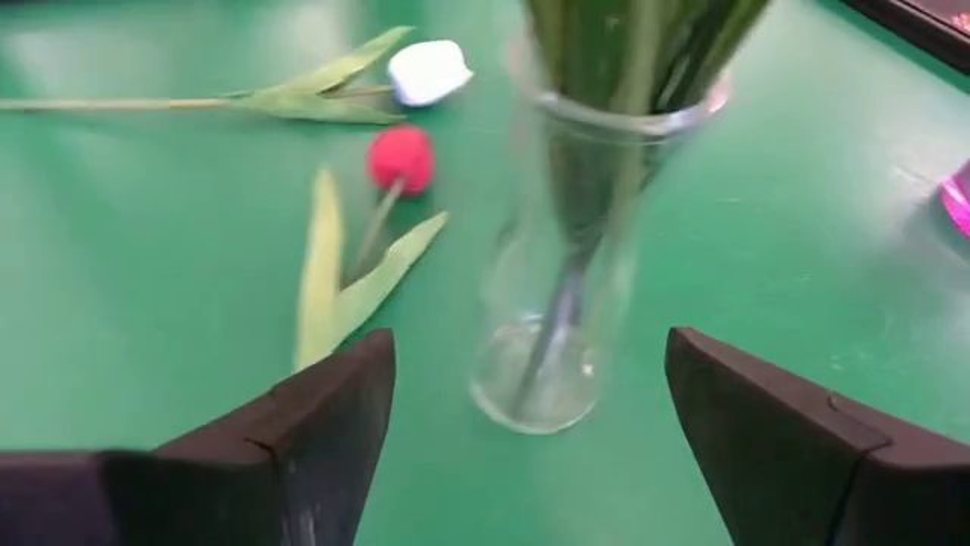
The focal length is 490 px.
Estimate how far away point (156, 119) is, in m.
0.303
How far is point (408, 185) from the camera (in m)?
0.263
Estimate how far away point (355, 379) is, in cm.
8.0
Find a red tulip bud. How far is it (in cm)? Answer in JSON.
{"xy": [400, 156], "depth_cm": 25.5}
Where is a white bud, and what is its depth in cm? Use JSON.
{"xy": [428, 69], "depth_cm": 29.9}
